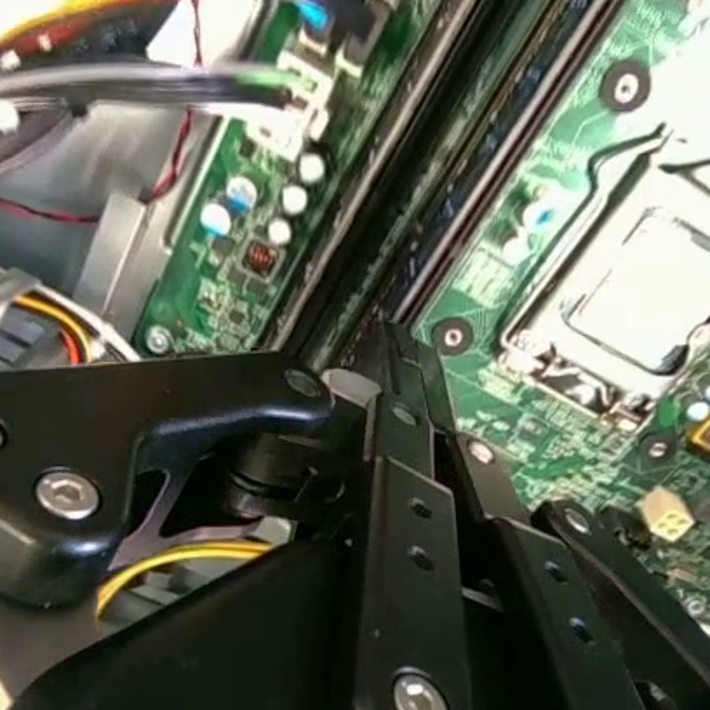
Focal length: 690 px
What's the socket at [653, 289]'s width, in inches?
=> The span of the socket at [653, 289] from edge to edge is 2.6 inches.
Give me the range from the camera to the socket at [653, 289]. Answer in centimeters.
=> The distance from the camera to the socket at [653, 289] is 18.3 centimeters.
